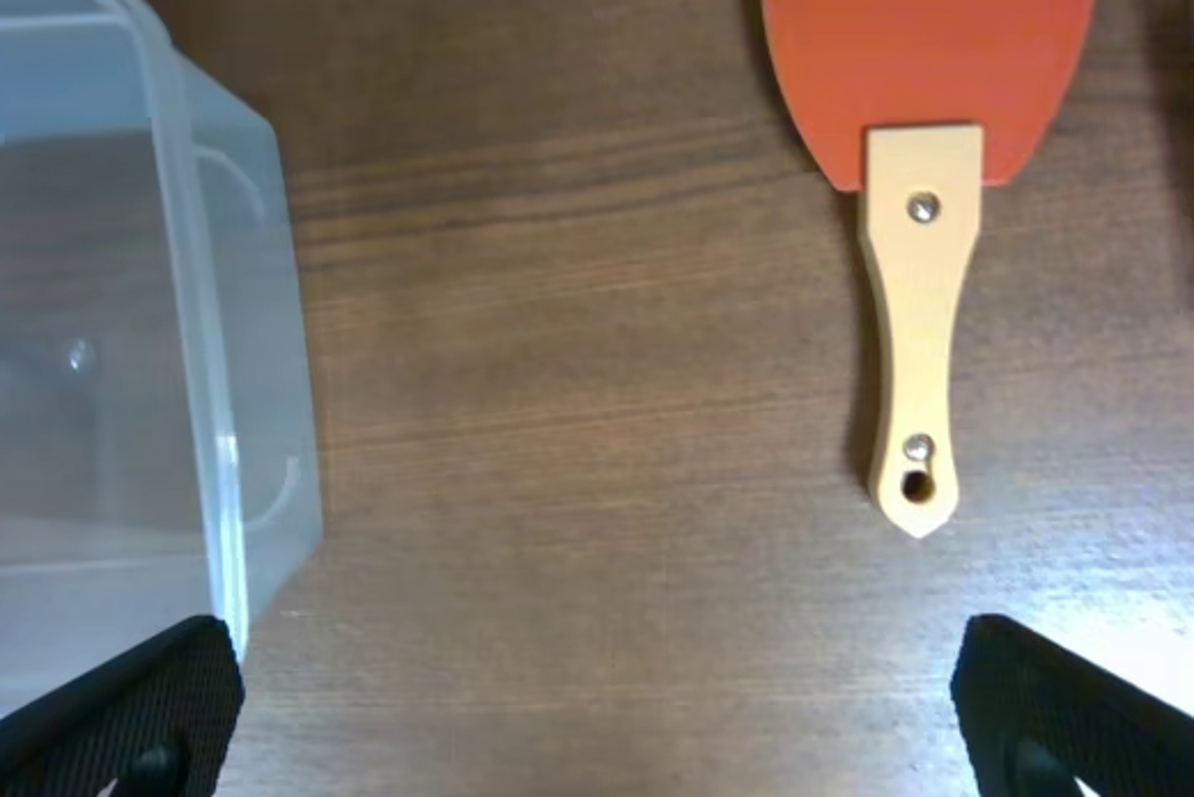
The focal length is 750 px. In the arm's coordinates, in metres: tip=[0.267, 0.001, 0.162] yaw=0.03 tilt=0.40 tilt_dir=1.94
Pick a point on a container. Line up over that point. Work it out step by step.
Container: pixel (90, 508)
Spot straight below the gripper: (657, 454)
Error right in the image: about -0.233 m
Error up in the image: about -0.028 m
Image right, in the arm's axes = (cos(yaw), sin(yaw)) = (cos(0.03), sin(0.03)) = (1.000, 0.030)
Image up, in the arm's axes = (-sin(yaw), cos(yaw)) = (-0.030, 1.000)
Move = error right * image right + error up * image up = -0.233 * (1.000, 0.030) + (-0.028) * (-0.030, 1.000) = (-0.232, -0.035) m
Target = tip + move = (0.267, 0.001) + (-0.232, -0.035) = (0.035, -0.034) m
Distance to move = sqrt((-0.232)^2 + (-0.035)^2) = 0.235 m
Already lined up (within 0.02 m)? 0.235 >= 0.02, so no
